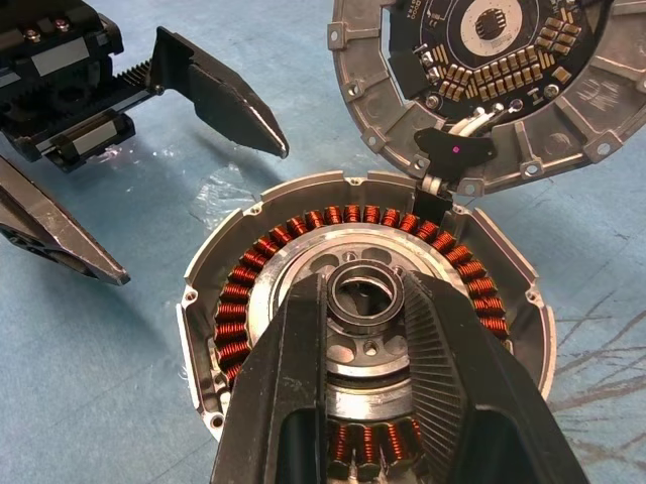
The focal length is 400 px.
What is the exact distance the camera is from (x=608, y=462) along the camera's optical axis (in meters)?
0.107

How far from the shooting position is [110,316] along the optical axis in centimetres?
14.0

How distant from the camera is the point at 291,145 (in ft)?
0.637

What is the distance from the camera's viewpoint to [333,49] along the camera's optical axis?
122mm

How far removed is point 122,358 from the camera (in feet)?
0.427

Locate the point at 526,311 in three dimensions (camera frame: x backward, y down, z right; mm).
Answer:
(-101, 17, 54)

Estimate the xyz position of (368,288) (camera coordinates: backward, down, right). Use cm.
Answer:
(-10.7, 1.2, 1.4)

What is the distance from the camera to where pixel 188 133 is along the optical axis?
0.202 m

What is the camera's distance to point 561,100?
9.9 cm

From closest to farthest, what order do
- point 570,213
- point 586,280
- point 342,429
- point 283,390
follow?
point 283,390, point 342,429, point 586,280, point 570,213

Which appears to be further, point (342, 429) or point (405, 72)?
point (405, 72)

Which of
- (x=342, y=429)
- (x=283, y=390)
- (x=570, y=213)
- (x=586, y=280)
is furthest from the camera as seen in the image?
(x=570, y=213)

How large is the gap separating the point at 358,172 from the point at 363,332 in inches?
3.85

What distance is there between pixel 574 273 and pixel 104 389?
0.166 metres

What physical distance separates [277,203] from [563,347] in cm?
10.3

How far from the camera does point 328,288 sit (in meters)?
0.102

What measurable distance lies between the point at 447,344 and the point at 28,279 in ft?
0.514

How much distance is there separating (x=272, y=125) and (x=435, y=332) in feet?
0.347

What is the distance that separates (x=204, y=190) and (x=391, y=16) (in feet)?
0.339

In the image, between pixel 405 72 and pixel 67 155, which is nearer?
pixel 405 72

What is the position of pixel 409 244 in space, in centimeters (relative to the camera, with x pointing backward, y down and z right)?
(-11.4, 0.0, 2.6)

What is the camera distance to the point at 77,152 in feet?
0.522
